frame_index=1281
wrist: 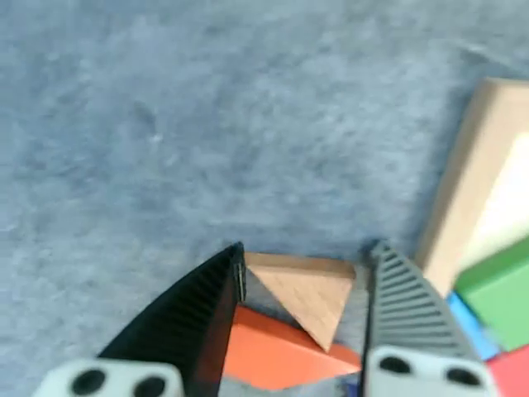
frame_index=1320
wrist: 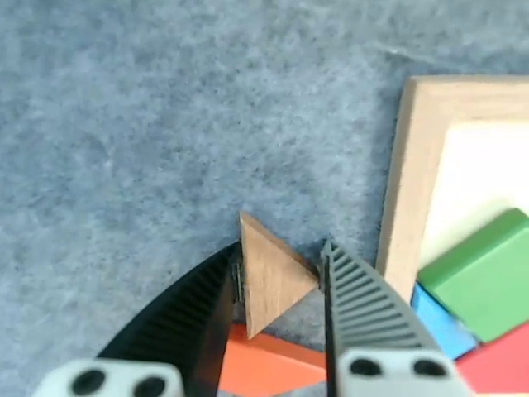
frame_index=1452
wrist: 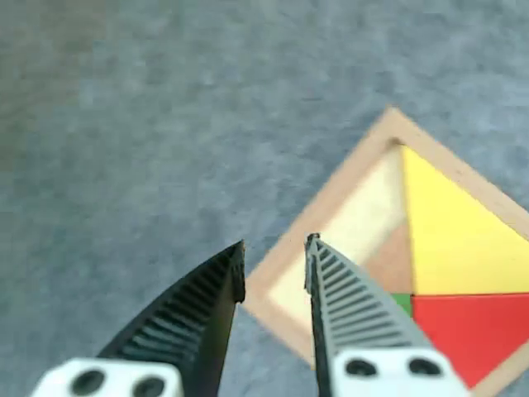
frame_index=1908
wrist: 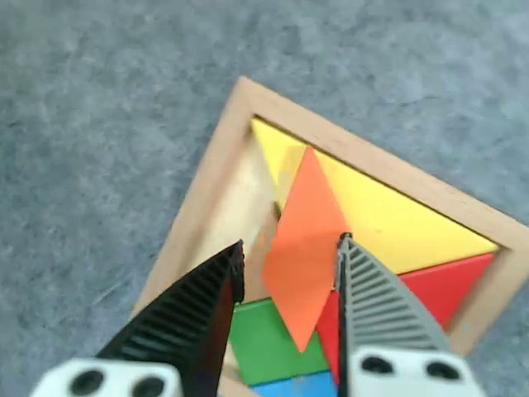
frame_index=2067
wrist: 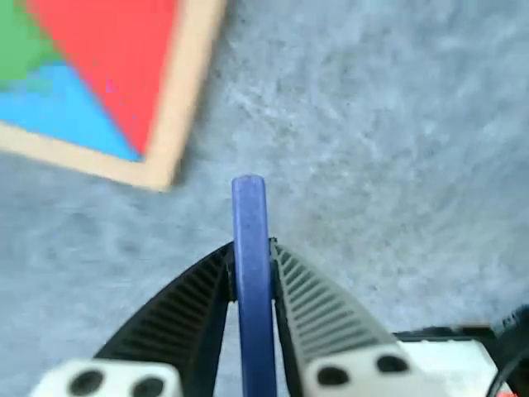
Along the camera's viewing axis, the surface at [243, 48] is 11.3 cm out.
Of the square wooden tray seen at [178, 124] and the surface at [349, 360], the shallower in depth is the surface at [349, 360].
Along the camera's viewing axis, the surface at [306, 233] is 15.7 cm out.
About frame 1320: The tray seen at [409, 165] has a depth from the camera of 10.4 cm.
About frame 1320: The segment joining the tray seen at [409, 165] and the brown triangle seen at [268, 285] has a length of 5.7 cm.
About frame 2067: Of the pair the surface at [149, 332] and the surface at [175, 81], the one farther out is the surface at [175, 81].
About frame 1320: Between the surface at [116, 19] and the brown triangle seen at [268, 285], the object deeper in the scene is the brown triangle seen at [268, 285].
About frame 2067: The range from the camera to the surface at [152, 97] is 11.2 cm.
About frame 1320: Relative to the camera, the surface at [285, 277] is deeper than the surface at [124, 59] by 2.3 cm.
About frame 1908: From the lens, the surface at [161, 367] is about 7.4 cm away.
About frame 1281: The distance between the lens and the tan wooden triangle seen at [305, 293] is 11.7 cm.
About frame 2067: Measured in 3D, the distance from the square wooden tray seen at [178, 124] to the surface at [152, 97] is 1.1 cm.
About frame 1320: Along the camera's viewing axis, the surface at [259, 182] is 11.4 cm out.
